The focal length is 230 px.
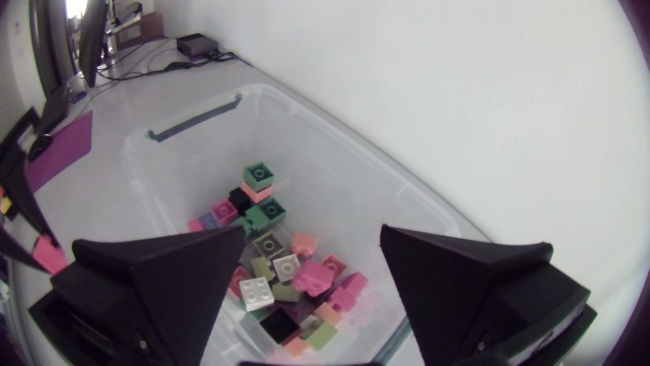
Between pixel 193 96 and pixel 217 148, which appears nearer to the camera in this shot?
pixel 217 148

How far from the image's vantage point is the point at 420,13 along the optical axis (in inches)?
12.08

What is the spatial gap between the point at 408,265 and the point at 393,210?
129 mm

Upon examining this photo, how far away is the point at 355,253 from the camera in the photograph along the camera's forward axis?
0.893 ft

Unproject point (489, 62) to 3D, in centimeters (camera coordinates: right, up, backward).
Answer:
(28.2, 17.7, -26.6)

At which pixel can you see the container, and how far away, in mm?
[335,153], 228 mm

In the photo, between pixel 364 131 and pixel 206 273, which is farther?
pixel 364 131

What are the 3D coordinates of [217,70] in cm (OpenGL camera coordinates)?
(-32.7, 33.6, -67.1)

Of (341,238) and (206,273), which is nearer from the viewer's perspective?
(206,273)

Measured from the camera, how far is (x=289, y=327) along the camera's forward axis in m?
0.206

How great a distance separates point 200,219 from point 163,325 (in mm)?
266

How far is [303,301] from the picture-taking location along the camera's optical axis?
24.2 cm

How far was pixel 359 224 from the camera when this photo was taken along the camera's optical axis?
0.815ft

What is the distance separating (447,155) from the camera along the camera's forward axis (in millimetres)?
404

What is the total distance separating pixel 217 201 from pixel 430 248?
0.343m

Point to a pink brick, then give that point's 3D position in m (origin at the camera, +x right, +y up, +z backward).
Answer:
[316, 277], at (0.001, -0.102, -0.207)

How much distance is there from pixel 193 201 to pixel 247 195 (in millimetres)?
102

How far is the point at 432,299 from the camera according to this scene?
6.3 centimetres

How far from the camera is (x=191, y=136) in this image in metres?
0.239
